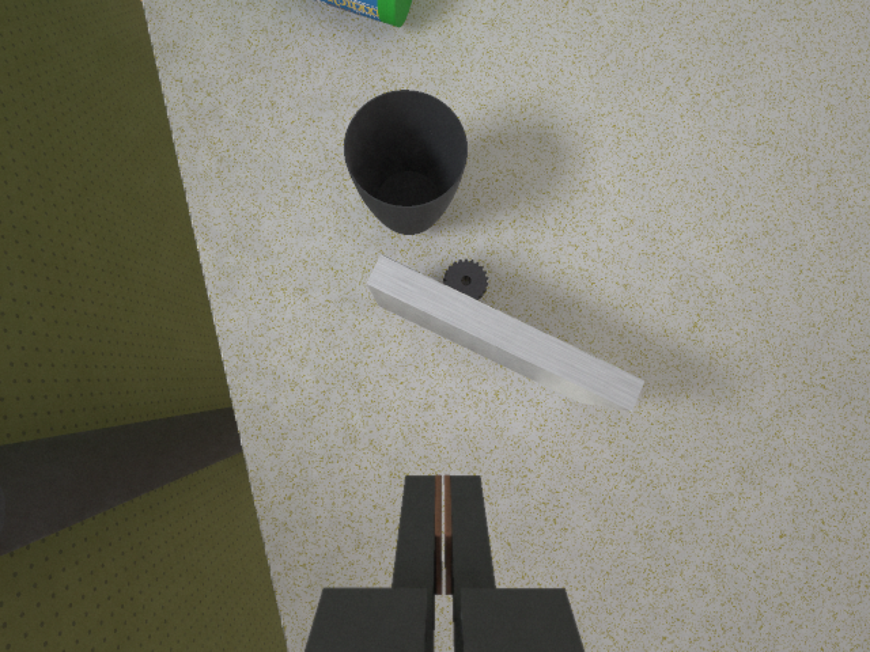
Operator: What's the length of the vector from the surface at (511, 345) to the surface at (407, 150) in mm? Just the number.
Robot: 190
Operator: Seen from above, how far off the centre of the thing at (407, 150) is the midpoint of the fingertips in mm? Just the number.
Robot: 182
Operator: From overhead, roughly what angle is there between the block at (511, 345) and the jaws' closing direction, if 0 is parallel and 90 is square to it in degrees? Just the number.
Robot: 26
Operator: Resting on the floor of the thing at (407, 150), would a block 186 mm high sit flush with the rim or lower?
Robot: nope
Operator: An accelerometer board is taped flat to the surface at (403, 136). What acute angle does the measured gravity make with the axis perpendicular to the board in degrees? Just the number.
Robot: 82
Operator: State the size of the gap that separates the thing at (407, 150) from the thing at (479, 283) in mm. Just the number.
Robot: 35
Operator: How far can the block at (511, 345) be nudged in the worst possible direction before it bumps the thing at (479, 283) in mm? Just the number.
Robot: 9
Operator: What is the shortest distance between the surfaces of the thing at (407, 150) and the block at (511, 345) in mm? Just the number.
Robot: 32
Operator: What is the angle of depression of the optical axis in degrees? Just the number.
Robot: 84
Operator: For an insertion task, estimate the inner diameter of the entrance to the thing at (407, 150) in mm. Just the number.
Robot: 80
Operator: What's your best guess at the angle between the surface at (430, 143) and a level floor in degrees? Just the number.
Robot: 82
